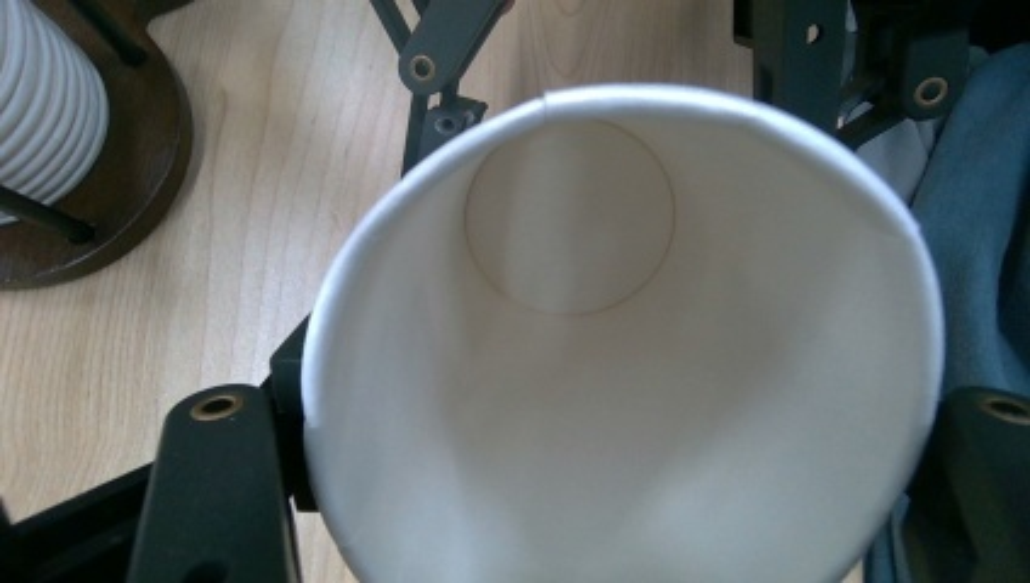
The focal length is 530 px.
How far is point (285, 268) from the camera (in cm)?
18.8
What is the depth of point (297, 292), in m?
0.187
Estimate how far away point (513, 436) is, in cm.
10.8
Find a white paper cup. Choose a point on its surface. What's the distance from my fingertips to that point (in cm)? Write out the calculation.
Where the fingertips would meet: at (562, 300), depth ≈ 11.2 cm
White paper cup: at (623, 343), depth ≈ 12.9 cm
Forward = object depth − fingertip depth = 12.9 − 11.2 = 1.7 cm
Right of the fingertips ≈ 1.6 cm
Down from the fingertips ≈ 1.1 cm
Distance = √(forward² + right² + down²) = √(1.7² + 1.6² + 1.1²) = 2.6 cm
